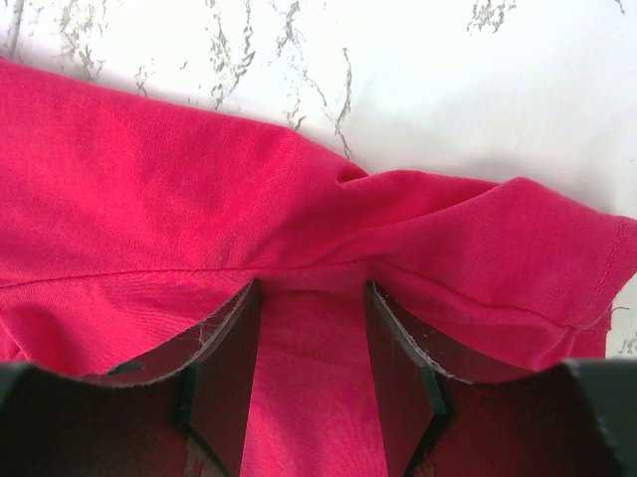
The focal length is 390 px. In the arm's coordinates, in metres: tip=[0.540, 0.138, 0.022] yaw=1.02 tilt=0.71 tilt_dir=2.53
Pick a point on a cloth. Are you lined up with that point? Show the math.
Cloth: at (144, 208)
Going straight down, the gripper lands at: (311, 293)
Gap right in the picture ≈ -0.059 m
Gap up in the picture ≈ 0.033 m
Picture right, in the arm's axes = (cos(yaw), sin(yaw)) = (cos(1.02), sin(1.02)) = (0.523, 0.852)
Picture up, in the arm's axes = (-sin(yaw), cos(yaw)) = (-0.852, 0.523)
Move = gap right × picture right + gap up × picture up = -0.059 × (0.523, 0.852) + 0.033 × (-0.852, 0.523) = (-0.059, -0.033) m
Target = tip + move = (0.540, 0.138) + (-0.059, -0.033) = (0.481, 0.105) m
Distance to move = √((-0.059)² + (-0.033)²) = 0.068 m
Lined up (within 0.02 m)? 0.068 ≥ 0.02, so no
